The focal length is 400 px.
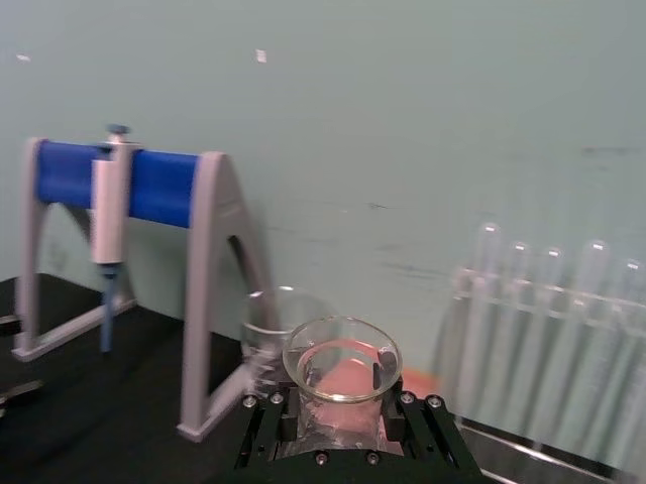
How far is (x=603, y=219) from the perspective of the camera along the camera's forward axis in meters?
0.306

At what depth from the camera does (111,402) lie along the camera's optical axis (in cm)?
43.7

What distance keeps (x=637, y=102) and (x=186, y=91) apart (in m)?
0.427

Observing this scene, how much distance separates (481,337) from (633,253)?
142 millimetres

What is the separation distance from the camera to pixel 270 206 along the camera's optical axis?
0.456 m

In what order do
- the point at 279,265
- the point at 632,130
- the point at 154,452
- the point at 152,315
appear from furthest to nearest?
the point at 152,315, the point at 279,265, the point at 154,452, the point at 632,130

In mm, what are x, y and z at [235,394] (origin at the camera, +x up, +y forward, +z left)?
(-167, 434, 93)

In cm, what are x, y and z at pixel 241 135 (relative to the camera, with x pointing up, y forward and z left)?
(11.9, 44.3, 8.8)

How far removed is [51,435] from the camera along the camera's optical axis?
15.50 inches

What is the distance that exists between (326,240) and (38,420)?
35.5 centimetres

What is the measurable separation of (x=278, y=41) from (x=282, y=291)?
0.259 metres

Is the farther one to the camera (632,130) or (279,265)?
(279,265)

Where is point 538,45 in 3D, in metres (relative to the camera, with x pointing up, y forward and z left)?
(0.146, 0.291, -0.161)

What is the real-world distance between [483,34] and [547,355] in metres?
0.280

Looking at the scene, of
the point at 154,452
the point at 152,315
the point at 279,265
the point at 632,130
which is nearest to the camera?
the point at 632,130

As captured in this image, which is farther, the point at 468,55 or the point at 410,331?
the point at 410,331

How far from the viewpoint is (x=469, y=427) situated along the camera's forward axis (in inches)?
15.97

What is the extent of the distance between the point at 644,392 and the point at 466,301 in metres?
0.155

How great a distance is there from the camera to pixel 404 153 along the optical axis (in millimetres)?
364

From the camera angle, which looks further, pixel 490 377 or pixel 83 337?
pixel 83 337

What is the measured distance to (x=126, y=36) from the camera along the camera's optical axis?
0.477 meters

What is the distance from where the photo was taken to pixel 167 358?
1.683 ft

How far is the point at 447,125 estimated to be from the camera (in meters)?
0.339
